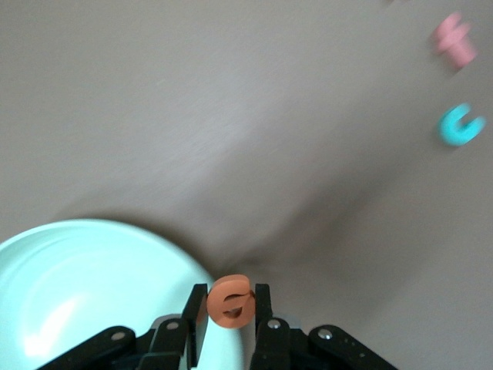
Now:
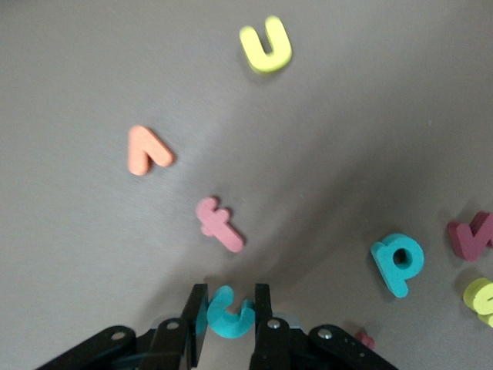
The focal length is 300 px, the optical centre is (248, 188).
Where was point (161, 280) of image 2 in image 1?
[396, 85]
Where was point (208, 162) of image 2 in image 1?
out of view
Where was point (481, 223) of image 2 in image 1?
out of view
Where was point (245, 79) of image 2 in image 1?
out of view
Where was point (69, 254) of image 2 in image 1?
[325, 54]
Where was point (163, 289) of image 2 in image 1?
[397, 92]
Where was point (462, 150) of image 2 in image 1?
out of view
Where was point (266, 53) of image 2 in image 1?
out of view
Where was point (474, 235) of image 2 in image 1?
out of view
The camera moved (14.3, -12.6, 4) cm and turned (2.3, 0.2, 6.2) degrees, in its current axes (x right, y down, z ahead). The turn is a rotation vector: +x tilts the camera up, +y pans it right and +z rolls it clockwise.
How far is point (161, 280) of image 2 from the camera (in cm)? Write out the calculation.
Match in image 1: (396, 85)
Lens distortion: small
Without the rotation = (396, 85) rotated by (-2.3, -0.2, -6.2) degrees = (382, 83)
Disparity in x = 382 - 161 = 221 px
Pixels from centre = 382 - 248 = 134 px
Depth = (focal length * move right - pixels from centre * move ahead) / disparity = (300 * 14.3 - 134 * 4) / 221 = (4290 - 536) / 221 = 3754 / 221 = 17.0 cm
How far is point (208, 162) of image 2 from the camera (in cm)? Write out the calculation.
Match in image 1: out of view, so can't triangulate
Depth: about 16.5 cm
